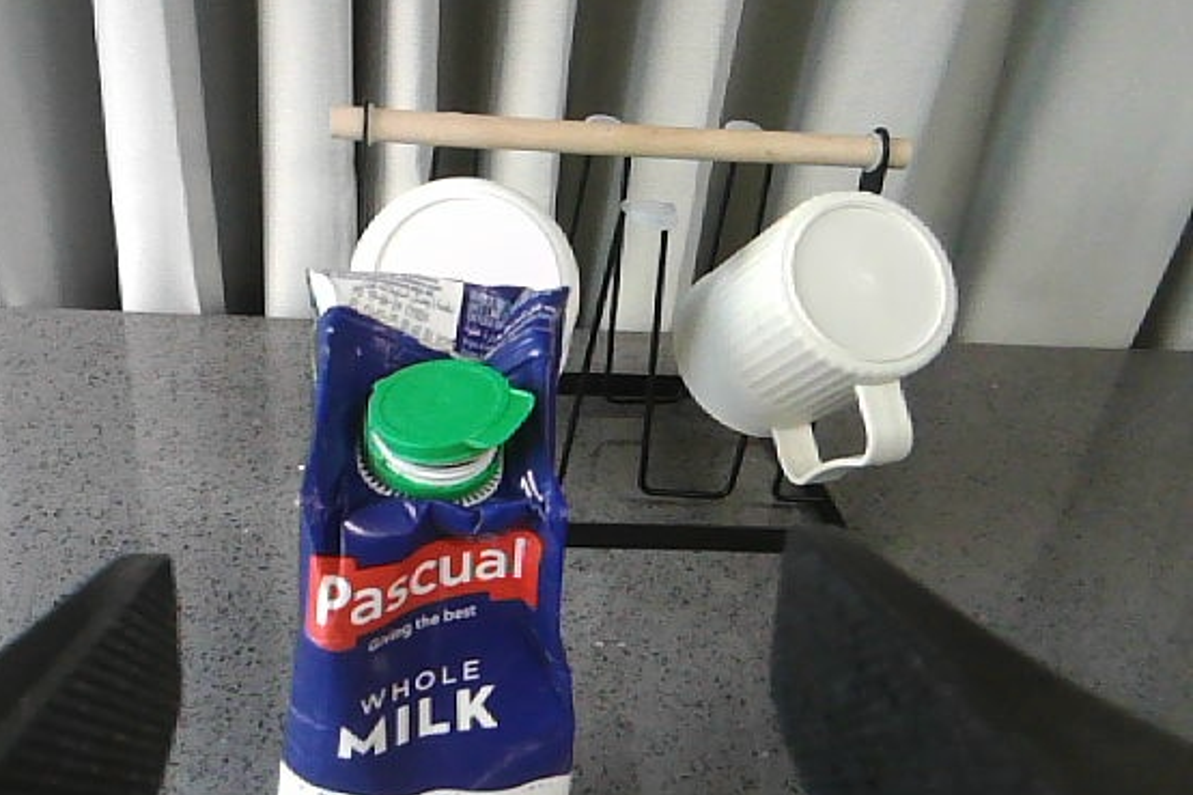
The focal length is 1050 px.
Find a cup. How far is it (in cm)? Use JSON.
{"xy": [812, 324], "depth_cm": 38.7}
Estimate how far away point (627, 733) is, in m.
0.389
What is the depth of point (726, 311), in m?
0.427
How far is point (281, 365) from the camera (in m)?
0.587
